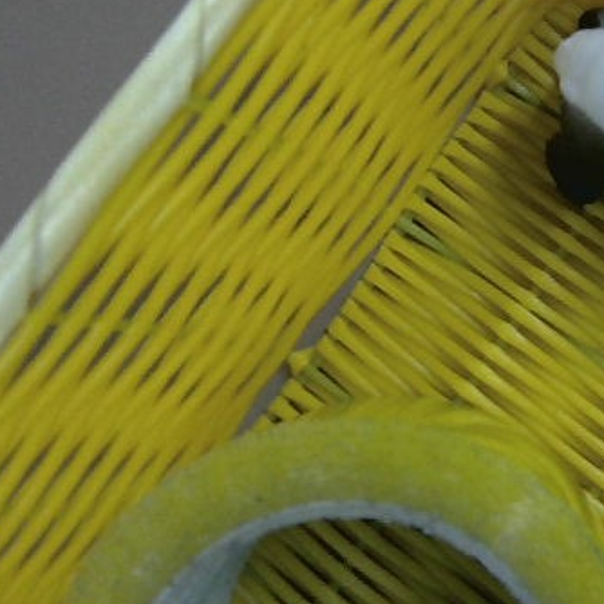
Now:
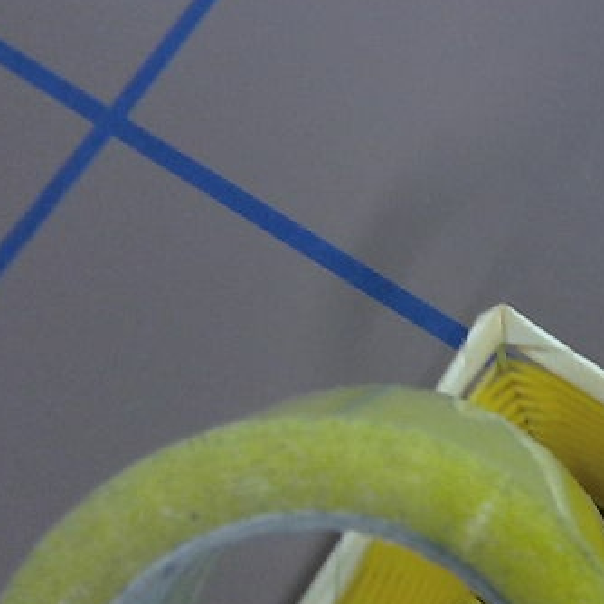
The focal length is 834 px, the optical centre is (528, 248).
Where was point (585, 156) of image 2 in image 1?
out of view
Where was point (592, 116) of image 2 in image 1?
out of view
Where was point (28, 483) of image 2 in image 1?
out of view
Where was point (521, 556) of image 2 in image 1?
moved
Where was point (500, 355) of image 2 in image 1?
out of view
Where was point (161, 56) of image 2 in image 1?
out of view
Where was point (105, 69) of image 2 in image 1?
out of view
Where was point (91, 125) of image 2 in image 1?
out of view
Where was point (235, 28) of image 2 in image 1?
out of view
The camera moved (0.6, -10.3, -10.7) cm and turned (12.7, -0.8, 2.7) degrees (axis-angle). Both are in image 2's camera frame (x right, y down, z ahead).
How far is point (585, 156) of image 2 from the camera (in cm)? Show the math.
Same point in image 1: out of view, so can't triangulate
Depth by eye ≈ 37.1 cm
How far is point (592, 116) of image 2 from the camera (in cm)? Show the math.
Same point in image 1: out of view, so can't triangulate
Depth by eye ≈ 37.7 cm
